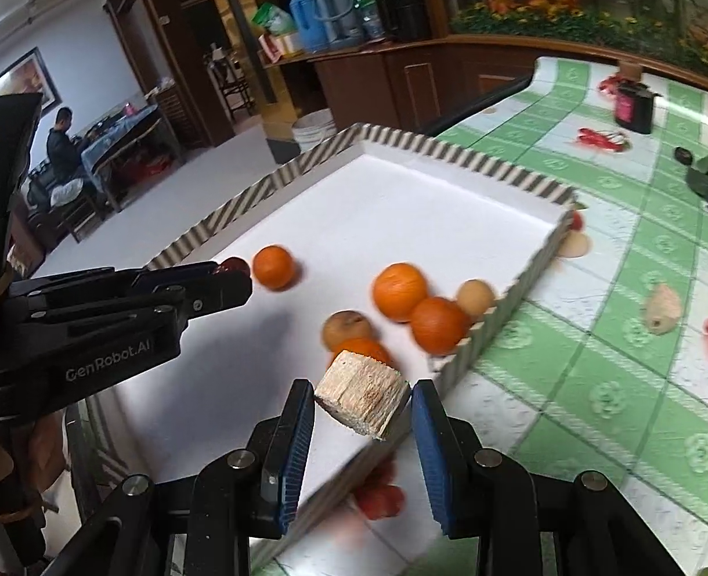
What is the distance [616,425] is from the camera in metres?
0.134

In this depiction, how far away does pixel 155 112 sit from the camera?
9.865 feet

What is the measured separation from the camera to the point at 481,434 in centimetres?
15.5

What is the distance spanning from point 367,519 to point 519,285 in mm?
143

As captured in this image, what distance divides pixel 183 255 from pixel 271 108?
211.8cm

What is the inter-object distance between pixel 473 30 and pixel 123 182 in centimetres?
361.1

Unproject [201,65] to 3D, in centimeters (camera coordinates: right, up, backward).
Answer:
(-154.5, 227.3, -289.6)

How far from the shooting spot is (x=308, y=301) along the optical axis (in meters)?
0.239

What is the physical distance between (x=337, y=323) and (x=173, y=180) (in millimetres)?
3471

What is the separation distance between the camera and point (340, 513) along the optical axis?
14.5 centimetres

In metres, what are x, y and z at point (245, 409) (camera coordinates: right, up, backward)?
(-0.063, -0.070, -0.192)

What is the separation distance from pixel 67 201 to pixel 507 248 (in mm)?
3987

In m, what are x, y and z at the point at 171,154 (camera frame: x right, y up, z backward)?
(-2.018, 1.492, -3.410)

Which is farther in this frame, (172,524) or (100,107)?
(100,107)

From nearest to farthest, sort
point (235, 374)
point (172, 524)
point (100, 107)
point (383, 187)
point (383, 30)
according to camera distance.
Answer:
1. point (172, 524)
2. point (235, 374)
3. point (383, 187)
4. point (383, 30)
5. point (100, 107)

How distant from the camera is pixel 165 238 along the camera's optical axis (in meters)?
2.169

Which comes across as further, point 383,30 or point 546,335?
point 383,30

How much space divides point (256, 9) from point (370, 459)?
6.935 ft

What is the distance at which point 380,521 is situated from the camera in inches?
5.44

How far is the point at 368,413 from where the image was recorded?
0.350ft

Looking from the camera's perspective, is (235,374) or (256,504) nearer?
(256,504)

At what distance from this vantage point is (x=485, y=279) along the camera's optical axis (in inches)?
8.59

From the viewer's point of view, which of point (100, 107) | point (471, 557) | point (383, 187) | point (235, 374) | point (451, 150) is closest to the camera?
point (471, 557)
